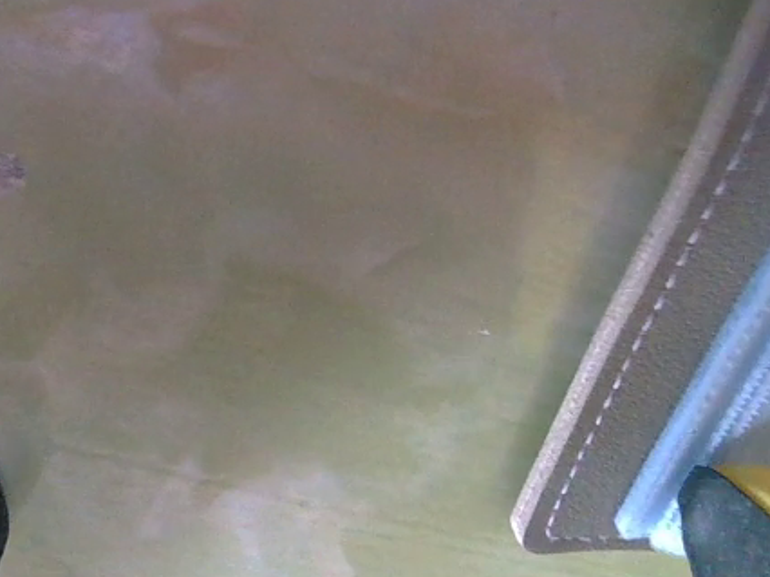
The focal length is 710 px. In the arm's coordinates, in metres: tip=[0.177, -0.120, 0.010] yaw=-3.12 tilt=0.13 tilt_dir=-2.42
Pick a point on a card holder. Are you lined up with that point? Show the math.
Card holder: at (718, 252)
Where the gripper would land: (344, 454)
Gap right in the image ~ 0.041 m
Gap up in the image ~ 0.032 m
Image right, in the arm's axes = (cos(yaw), sin(yaw)) = (cos(-3.12), sin(-3.12)) = (-1.000, -0.022)
Image up, in the arm's axes = (-sin(yaw), cos(yaw)) = (0.022, -1.000)
Move = gap right * image right + gap up * image up = 0.041 * (-1.000, -0.022) + 0.032 * (0.022, -1.000) = (-0.040, -0.033) m
Goal = tip + move = (0.177, -0.120) + (-0.040, -0.033) = (0.137, -0.153) m
Distance to move = sqrt((-0.040)**2 + (-0.033)**2) = 0.052 m
Lined up (within 0.02 m)? 0.052 >= 0.02, so no
